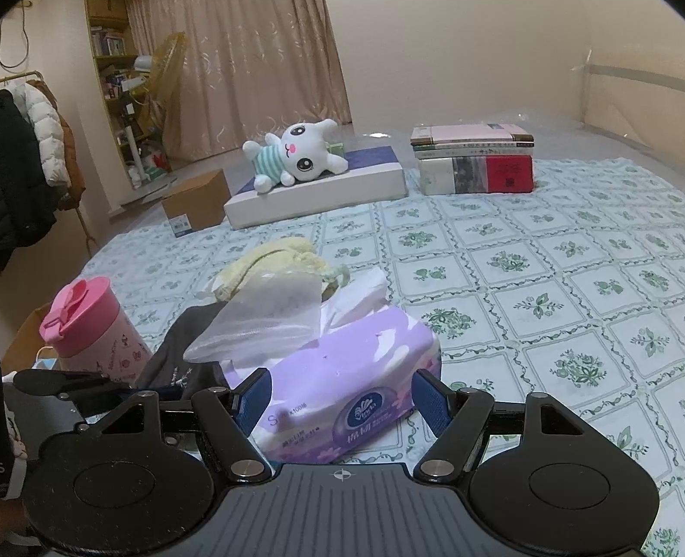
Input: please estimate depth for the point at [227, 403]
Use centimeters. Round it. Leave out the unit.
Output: 9
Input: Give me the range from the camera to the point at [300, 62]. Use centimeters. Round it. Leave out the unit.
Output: 177
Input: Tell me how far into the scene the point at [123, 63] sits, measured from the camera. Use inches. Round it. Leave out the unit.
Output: 62
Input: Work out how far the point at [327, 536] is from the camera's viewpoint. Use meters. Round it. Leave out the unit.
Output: 0.04
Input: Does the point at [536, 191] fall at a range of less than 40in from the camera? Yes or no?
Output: Yes
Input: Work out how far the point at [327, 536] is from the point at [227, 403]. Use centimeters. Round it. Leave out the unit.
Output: 7
